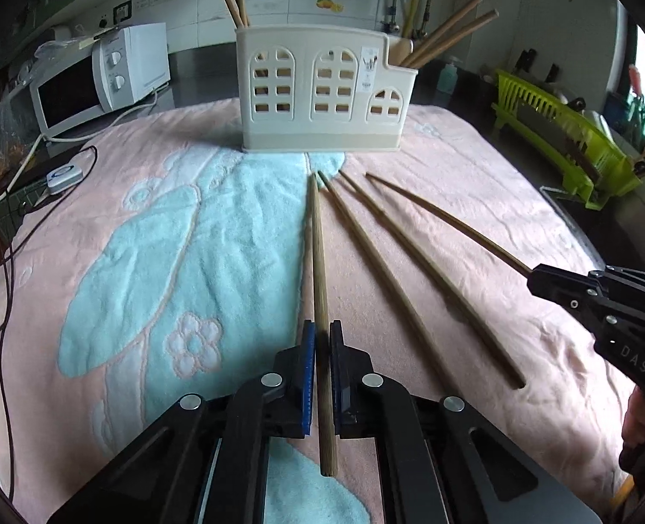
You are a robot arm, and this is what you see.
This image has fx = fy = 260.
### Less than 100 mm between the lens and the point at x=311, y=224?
No

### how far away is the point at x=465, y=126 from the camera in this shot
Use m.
0.423 m

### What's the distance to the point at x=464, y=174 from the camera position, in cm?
28.3 cm

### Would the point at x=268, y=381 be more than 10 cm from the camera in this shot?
No

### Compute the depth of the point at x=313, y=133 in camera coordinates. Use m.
0.261 m

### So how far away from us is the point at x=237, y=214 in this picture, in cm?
20.2 cm

